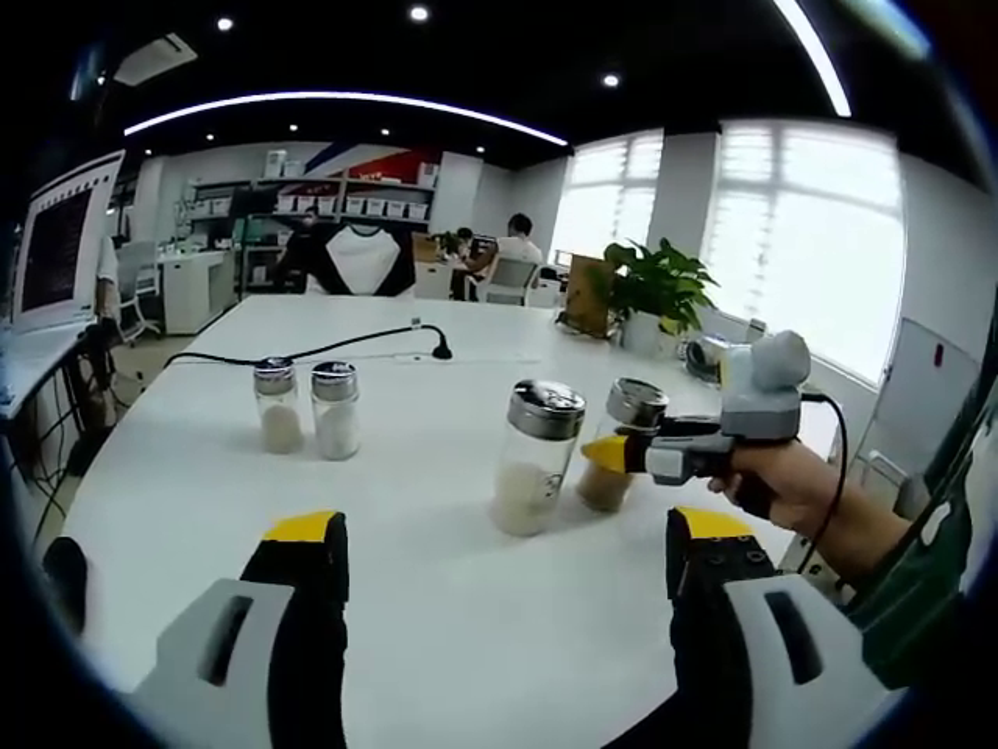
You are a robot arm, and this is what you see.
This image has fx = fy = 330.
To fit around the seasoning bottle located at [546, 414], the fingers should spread 2 in.
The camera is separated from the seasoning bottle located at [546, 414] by 8 in.
